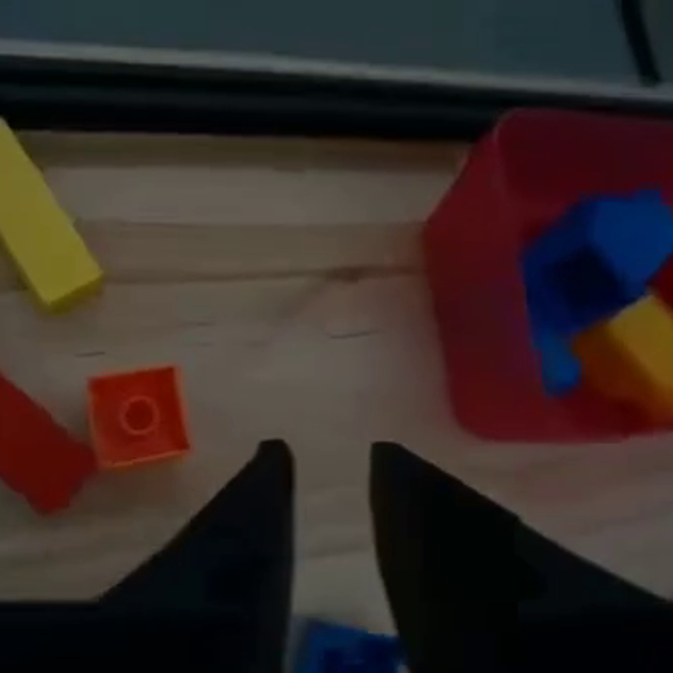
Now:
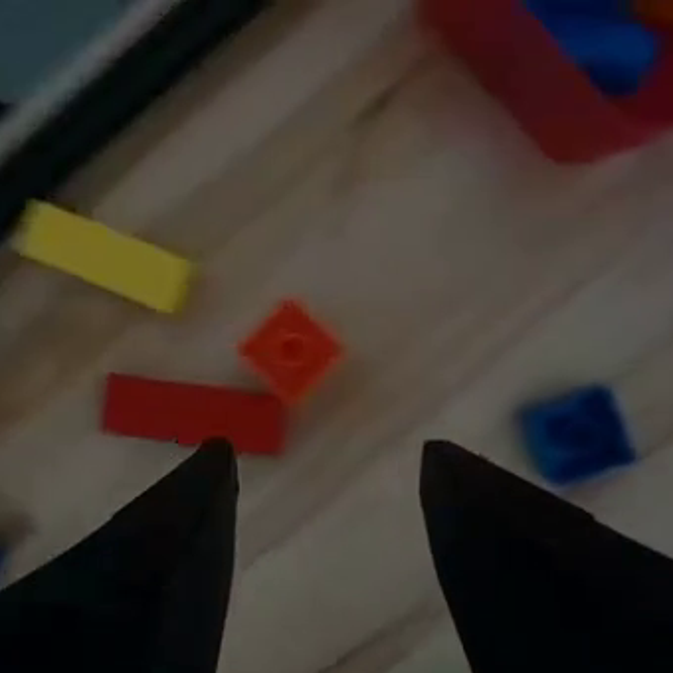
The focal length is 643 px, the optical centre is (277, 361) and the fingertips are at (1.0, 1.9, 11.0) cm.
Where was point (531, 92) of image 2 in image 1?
[479, 344]
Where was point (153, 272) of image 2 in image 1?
[61, 259]
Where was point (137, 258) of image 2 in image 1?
[57, 237]
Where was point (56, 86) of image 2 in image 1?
[111, 53]
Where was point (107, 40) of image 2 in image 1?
[186, 58]
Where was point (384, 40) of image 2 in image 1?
[386, 232]
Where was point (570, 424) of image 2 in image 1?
[344, 660]
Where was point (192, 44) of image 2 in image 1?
[239, 114]
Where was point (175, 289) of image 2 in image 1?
[68, 288]
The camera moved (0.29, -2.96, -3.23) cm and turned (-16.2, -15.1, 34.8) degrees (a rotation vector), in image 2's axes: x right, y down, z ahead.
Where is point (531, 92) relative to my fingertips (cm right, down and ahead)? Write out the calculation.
Match in image 1: (479, 344)
Lens distortion: small
Without the rotation = (479, 344) rotated by (16.2, 15.1, -34.8) degrees = (583, -46)
Shift in y = -46 - 92 = -138 px
Pixels from centre = -46 - 361 = -407 px
Depth = (focal length * move down - pixels from centre * move ahead) / shift = (643 * (-2.96) - (-407) * (-3.23)) / (-138) = (-1903.28 - 1314.61) / (-138) = -3217.89 / (-138) = 23.3 cm
Right of the camera: about 9.3 cm
Down from the camera: about -9.9 cm
Offset = (right, down, depth) - fingertips = (9.3, -9.9, 23.3) - (1.0, 1.9, 11.0) = (8.3, -11.8, 12.3) cm
If I closed now, would that point be between the fingertips? no
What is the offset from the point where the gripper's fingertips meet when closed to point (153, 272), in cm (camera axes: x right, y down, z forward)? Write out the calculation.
Match in image 1: (61, 259)
Lens distortion: small
Without the rotation = (61, 259) rotated by (16.2, 15.1, -34.8) degrees = (149, 179)
Shift in y = 179 - 272 = -93 px
Pixels from centre = 179 - 361 = -182 px
Depth = (focal length * move down - pixels from centre * move ahead) / shift = (643 * (-2.96) - (-182) * (-3.23)) / (-93) = (-1903.28 - 587.86) / (-93) = -2491.14 / (-93) = 26.8 cm
Right of the camera = (x - centre x) * depth / focal length = (153 - 277) * 26.8 / 643 = -5.2 cm
Down from the camera = (y - centre y) * depth / focal length = (272 - 361) * 26.8 / 643 = -3.7 cm
Offset = (right, down, depth) - fingertips = (-5.2, -3.7, 26.8) - (1.0, 1.9, 11.0) = (-6.2, -5.6, 15.8) cm
If I closed now, would that point be between the fingertips? no
